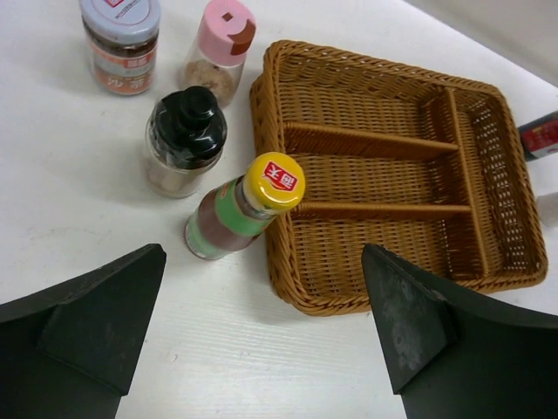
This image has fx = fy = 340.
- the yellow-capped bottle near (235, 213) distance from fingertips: 6cm.
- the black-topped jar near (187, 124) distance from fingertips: 13cm.
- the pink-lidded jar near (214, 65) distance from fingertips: 23cm.
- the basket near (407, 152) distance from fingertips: 36cm.
